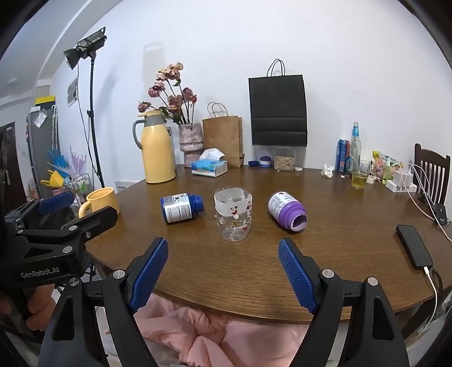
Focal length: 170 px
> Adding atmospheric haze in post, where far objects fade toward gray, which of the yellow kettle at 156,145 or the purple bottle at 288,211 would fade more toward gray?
the yellow kettle
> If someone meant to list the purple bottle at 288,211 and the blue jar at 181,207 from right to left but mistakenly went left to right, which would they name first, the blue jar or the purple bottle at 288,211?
the blue jar
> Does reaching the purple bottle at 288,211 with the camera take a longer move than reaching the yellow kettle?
no
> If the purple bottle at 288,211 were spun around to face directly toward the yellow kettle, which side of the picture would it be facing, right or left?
left
